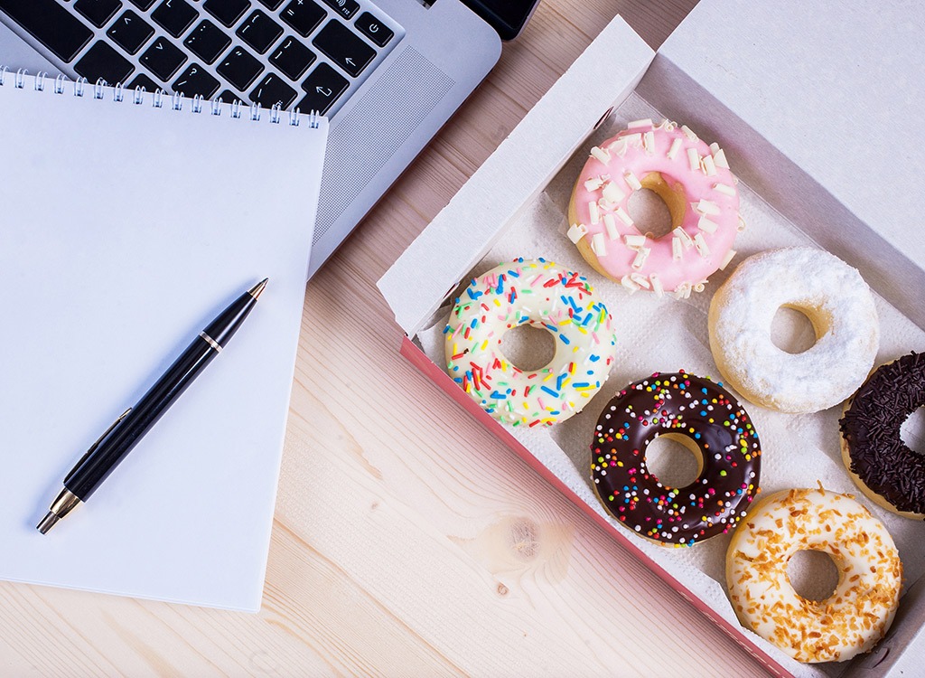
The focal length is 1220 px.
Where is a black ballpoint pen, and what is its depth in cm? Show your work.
Pixel: (147, 409)
Edges: (38, 529), (266, 278)
Apparent size = sqrt((266 - 38)^2 + (529 - 278)^2) = 339 px
Actual size: about 13.3 cm
Distance = focal length * actual size / apparent size = 1220 * 13.3 / 339 = 47.9 cm
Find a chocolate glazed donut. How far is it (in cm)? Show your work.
Pixel: (693, 428)
Edges: (624, 390), (730, 529)
Apparent size = sqrt((730 - 624)^2 + (529 - 390)^2) = 175 px
Actual size: about 7.2 cm
Distance = focal length * actual size / apparent size = 1220 * 7.2 / 175 = 50.2 cm
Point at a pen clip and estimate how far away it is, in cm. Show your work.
Pixel: (103, 437)
Edges: (74, 466), (130, 408)
Apparent size = sqrt((130 - 74)^2 + (466 - 408)^2) = 81 px
Actual size: about 3.2 cm
Distance = focal length * actual size / apparent size = 1220 * 3.2 / 81 = 48.2 cm
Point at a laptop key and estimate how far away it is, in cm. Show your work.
Pixel: (104, 65)
Edges: (78, 61), (133, 70)
Apparent size = sqrt((133 - 78)^2 + (70 - 61)^2) = 56 px
Actual size: about 2.3 cm
Distance = focal length * actual size / apparent size = 1220 * 2.3 / 56 = 50.1 cm
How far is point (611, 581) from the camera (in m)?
0.515
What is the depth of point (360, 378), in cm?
51.7
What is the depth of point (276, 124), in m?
0.501
